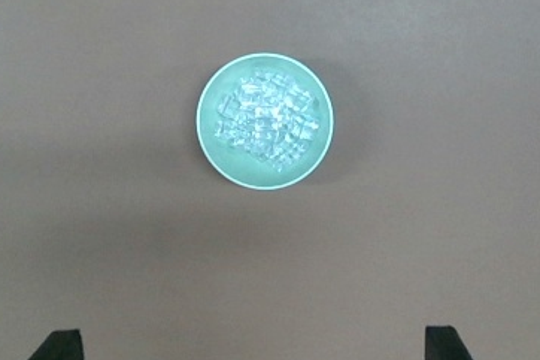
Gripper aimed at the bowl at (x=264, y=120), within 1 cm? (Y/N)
N.
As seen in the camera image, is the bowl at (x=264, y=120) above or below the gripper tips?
Above.
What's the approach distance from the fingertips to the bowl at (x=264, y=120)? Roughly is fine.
17 in.
